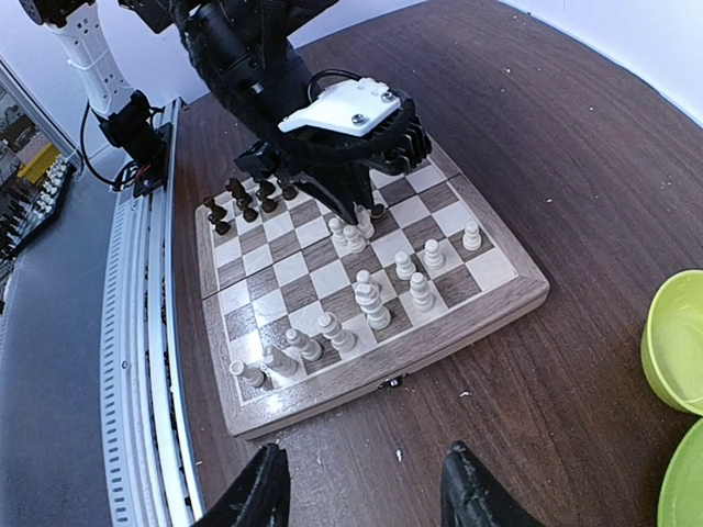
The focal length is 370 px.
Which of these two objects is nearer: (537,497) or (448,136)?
(537,497)

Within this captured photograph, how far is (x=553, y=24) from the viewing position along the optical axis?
529mm

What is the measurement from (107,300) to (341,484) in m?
0.40

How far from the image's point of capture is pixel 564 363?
0.838ft

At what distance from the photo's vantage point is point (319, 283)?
32.7cm

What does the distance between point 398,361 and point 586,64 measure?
0.51 meters

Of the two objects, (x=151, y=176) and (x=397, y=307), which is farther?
(x=151, y=176)

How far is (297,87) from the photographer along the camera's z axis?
9.12 inches

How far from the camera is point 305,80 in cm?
23.6

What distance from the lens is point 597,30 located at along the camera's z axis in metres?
0.45

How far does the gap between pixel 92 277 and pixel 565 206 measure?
63.0 cm

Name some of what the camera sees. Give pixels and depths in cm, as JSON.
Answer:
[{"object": "board", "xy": [438, 340], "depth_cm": 27.1}]

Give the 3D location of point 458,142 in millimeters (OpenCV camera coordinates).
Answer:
(118, -138, 410)

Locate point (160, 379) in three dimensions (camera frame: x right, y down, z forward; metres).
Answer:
(-0.209, 0.127, 0.347)

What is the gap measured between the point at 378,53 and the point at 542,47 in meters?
0.28

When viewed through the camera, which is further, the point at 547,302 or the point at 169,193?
the point at 169,193

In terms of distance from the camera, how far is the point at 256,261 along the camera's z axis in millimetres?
360

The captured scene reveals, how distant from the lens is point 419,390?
11.01 inches
